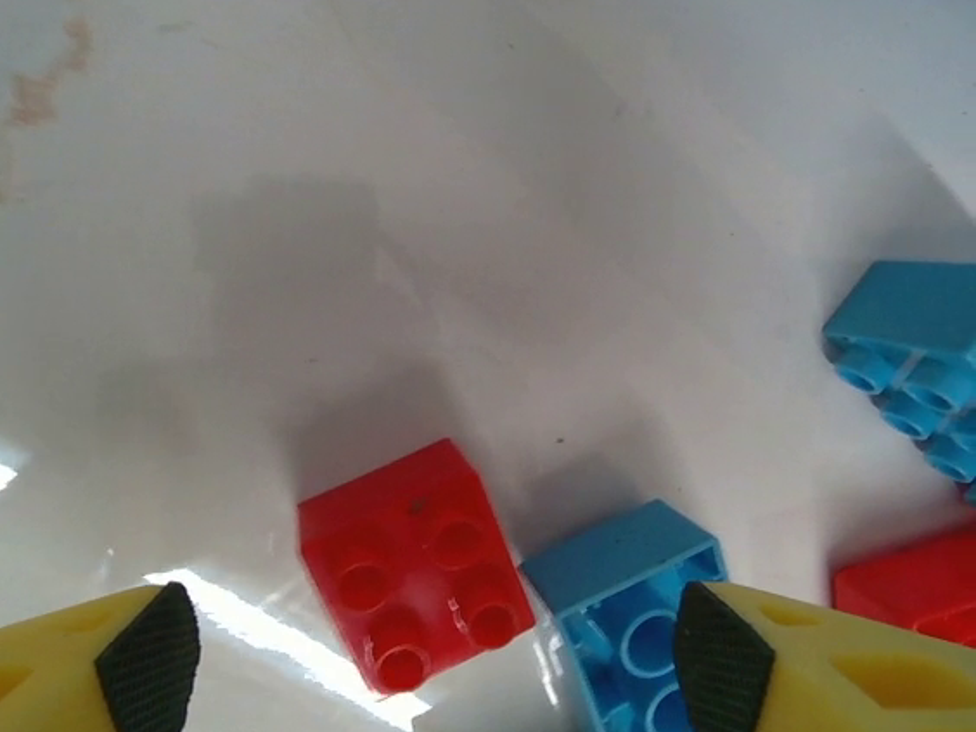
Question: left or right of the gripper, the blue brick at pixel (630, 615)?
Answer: right

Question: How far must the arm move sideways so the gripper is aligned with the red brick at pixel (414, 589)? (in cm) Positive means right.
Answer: -0.3

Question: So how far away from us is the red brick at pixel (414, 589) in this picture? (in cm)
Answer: 11.1

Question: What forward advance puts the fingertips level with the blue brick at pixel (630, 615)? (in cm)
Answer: 1.8

